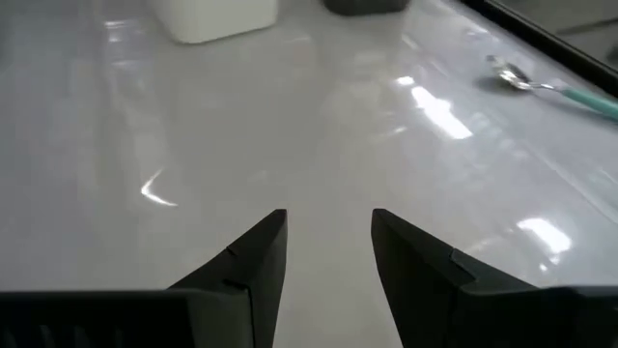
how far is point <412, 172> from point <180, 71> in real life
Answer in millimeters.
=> About 234 mm.
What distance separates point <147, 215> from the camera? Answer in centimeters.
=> About 20.4 cm.
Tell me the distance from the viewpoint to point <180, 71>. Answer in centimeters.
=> About 30.2 cm.
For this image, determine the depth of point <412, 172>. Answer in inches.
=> About 9.8 in.
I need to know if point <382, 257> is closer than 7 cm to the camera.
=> No.
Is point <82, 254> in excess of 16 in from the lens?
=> No.
